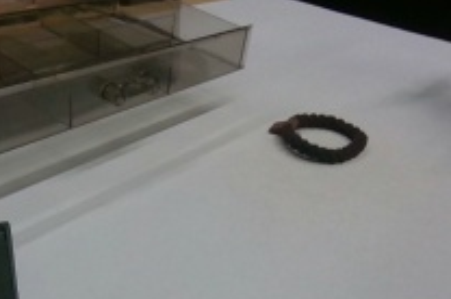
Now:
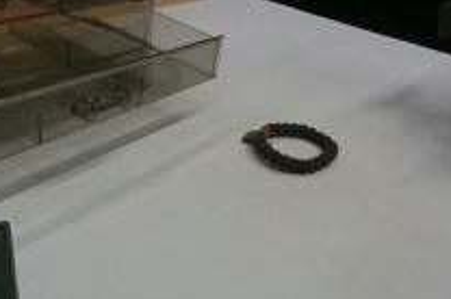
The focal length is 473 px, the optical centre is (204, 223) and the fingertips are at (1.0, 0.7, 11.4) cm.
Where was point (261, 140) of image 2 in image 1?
[289, 130]
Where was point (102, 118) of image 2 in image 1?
[132, 104]
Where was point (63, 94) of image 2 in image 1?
[94, 80]
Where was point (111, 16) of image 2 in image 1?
[140, 13]
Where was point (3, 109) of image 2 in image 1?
[35, 91]
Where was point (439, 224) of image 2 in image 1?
out of view
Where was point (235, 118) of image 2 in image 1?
[262, 109]
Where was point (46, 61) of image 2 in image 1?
[77, 53]
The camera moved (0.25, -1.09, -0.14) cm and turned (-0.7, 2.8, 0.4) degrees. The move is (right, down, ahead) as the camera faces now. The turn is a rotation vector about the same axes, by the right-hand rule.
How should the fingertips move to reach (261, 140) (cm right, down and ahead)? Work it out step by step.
Same point in image 1: (289, 130)
Lens distortion: small
With the camera's turn undone = (289, 130) rotated by (0.7, -2.8, -0.4) degrees = (265, 124)
Disparity in y = 124 − 140 = -16 px
Pixels from centre = 124 − 223 = -99 px
Depth = (focal length × move down − pixels from centre × move ahead) / disparity = (473 × (-1.09) − (-99) × (-0.14)) / (-16) = (-515.57 − 13.86) / (-16) = -529.43 / (-16) = 33.1 cm
Right of the camera = (x − centre x) × depth / focal length = (261 − 204) × 33.1 / 473 = 4.0 cm
Down from the camera = (y − centre y) × depth / focal length = (140 − 223) × 33.1 / 473 = -5.8 cm
Offset = (right, down, depth) − fingertips = (4.0, -5.8, 33.1) − (1.0, 0.7, 11.4) = (3.0, -6.5, 21.7) cm
Between the fingers? no
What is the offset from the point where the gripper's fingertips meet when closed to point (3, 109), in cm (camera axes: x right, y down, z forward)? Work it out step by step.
Same point in image 1: (35, 91)
Lens distortion: small
With the camera's turn undone = (35, 91) rotated by (0.7, -2.8, -0.4) degrees = (7, 83)
Disparity in y = 83 − 109 = -26 px
Pixels from centre = 83 − 223 = -140 px
Depth = (focal length × move down − pixels from centre × move ahead) / disparity = (473 × (-1.09) − (-140) × (-0.14)) / (-26) = (-515.57 − 19.6) / (-26) = -535.17 / (-26) = 20.6 cm
Right of the camera = (x − centre x) × depth / focal length = (3 − 204) × 20.6 / 473 = -8.8 cm
Down from the camera = (y − centre y) × depth / focal length = (109 − 223) × 20.6 / 473 = -5.0 cm
Offset = (right, down, depth) − fingertips = (-8.8, -5.0, 20.6) − (1.0, 0.7, 11.4) = (-9.8, -5.7, 9.2) cm
Between the fingers? no
